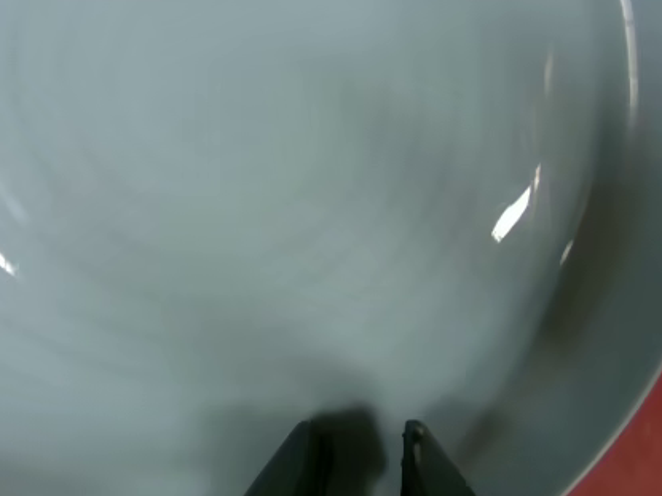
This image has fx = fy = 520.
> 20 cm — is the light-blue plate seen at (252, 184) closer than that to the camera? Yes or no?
yes
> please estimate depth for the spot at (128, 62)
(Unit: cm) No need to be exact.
9 cm
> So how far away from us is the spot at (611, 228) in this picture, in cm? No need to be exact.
10 cm
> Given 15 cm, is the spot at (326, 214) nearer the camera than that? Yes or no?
yes
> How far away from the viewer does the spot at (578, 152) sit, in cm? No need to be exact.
10 cm
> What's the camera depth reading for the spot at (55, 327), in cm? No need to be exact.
9 cm
